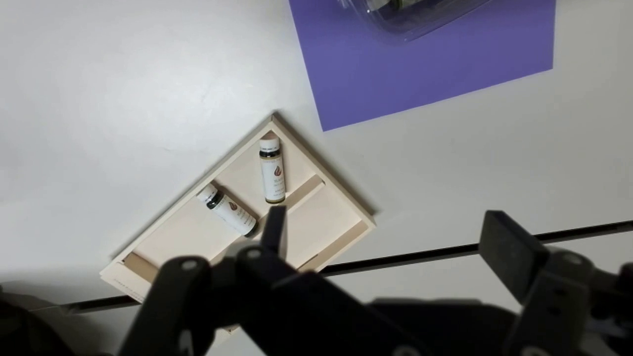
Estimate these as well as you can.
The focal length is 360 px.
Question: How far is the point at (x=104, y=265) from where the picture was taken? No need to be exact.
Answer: Somewhere near 45 centimetres.

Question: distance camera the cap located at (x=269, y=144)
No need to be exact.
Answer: I'd estimate 38 centimetres.

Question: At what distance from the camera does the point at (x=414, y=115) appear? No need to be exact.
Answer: Estimated at 41 centimetres.

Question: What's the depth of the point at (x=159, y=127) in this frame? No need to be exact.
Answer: The camera is 39 centimetres from the point at (x=159, y=127).

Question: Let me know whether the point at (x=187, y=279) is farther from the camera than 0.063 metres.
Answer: yes

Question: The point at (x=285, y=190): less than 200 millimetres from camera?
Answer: no

